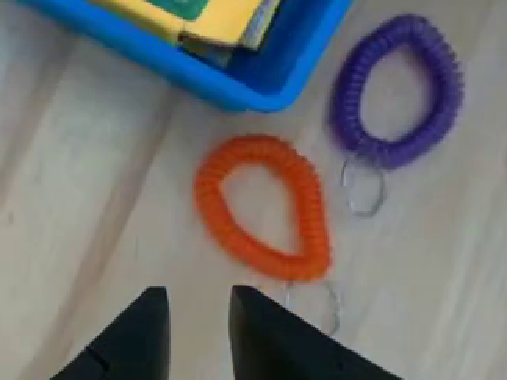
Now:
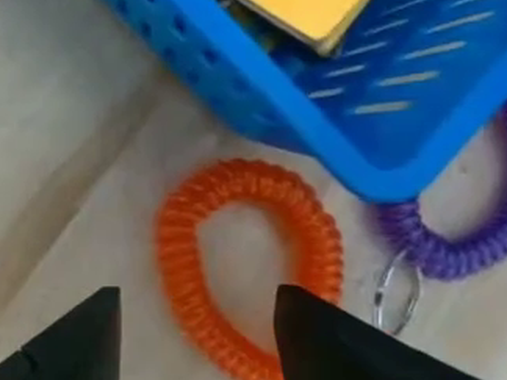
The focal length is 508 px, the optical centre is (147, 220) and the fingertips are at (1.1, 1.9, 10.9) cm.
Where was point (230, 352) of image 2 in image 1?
[259, 256]
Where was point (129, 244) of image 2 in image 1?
[179, 200]
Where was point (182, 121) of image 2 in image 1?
[195, 114]
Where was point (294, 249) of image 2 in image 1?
[286, 181]
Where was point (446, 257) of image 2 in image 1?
[390, 154]
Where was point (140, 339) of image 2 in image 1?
[197, 257]
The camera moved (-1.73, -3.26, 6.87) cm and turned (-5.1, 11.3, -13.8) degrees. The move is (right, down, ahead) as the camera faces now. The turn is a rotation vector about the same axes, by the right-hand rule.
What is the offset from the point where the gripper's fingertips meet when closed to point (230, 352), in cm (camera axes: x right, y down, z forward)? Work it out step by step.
Same point in image 1: (259, 256)
Lens distortion: small
With the camera's turn undone = (259, 256) rotated by (5.1, -11.3, 13.8) degrees = (152, 224)
Parallax in y = 224 - 352 = -128 px
Pixels from centre = 224 - 220 = 4 px
Depth = (focal length * move down - pixels from centre * move ahead) / parallax = (508 * (-3.26) - 4 * 6.87) / (-128) = (-1656.08 - 27.48) / (-128) = -1683.56 / (-128) = 13.2 cm
Right of the camera = (x - centre x) * depth / focal length = (230 - 147) * 13.2 / 508 = 2.2 cm
Down from the camera = (y - centre y) * depth / focal length = (352 - 220) * 13.2 / 508 = 3.4 cm
From the fingertips = (right, down, depth) - fingertips = (2.2, 3.4, 13.2) - (1.1, 1.9, 10.9) = (1.1, 1.5, 2.3) cm
Is that point where the fingertips would close? no
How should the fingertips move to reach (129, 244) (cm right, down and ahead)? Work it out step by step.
Same point in image 1: (179, 200)
Lens distortion: small
With the camera's turn undone = (179, 200) rotated by (5.1, -11.3, 13.8) degrees = (89, 151)
Parallax in y = 151 - 244 = -93 px
Pixels from centre = 151 - 220 = -69 px
Depth = (focal length * move down - pixels from centre * move ahead) / parallax = (508 * (-3.26) - (-69) * 6.87) / (-93) = (-1656.08 - (-474.03)) / (-93) = -1182.05 / (-93) = 12.7 cm
Right of the camera = (x - centre x) * depth / focal length = (129 - 147) * 12.7 / 508 = -0.5 cm
Down from the camera = (y - centre y) * depth / focal length = (244 - 220) * 12.7 / 508 = 0.6 cm
From the fingertips = (right, down, depth) - fingertips = (-0.5, 0.6, 12.7) - (1.1, 1.9, 10.9) = (-1.6, -1.3, 1.8) cm
Is that point where the fingertips would close? no
